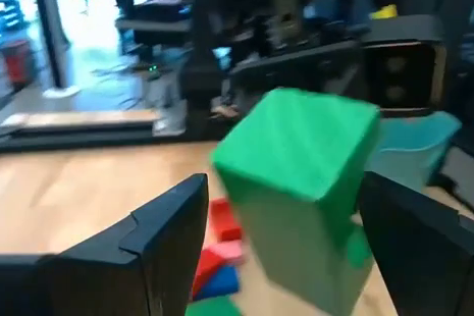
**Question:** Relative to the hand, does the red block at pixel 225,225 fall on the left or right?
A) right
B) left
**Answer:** B)

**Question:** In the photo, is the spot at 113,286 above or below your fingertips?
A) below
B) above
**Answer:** A)

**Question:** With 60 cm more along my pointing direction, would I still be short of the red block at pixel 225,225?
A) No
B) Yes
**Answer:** A)

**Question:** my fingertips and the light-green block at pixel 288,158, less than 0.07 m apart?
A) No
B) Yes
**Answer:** B)

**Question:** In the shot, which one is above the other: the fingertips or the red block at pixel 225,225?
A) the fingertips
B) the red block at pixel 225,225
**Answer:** A)

